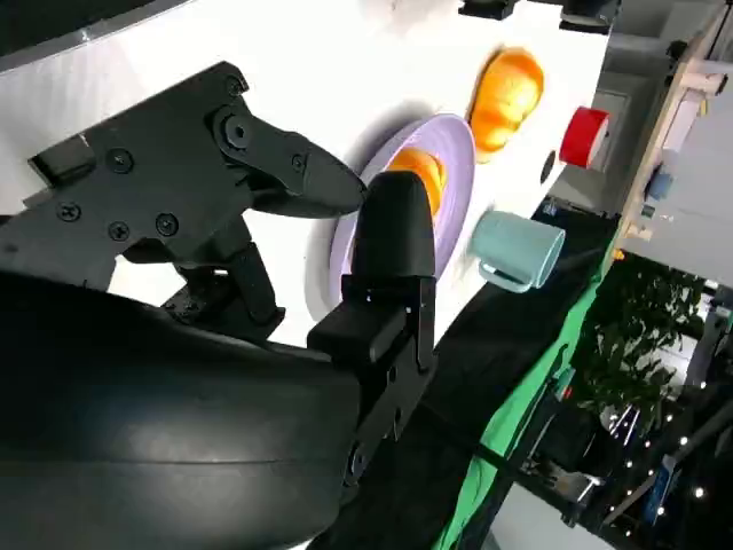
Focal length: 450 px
Q1. For the log: distance between the spot at column 728, row 384 and the spot at column 703, row 405?
(A) 0.14m (B) 0.29m (C) 0.06m (D) 0.63m
A1. (B) 0.29m

Q2. Which lies at the greater depth: the spot at column 285, row 97 or the spot at column 384, row 528?
(A) the spot at column 384, row 528 (B) the spot at column 285, row 97
A2. (A) the spot at column 384, row 528

Q3. Has the spot at column 715, row 484 got more than 7.6m of space between it and the camera?
(A) Yes (B) No
A3. (B) No

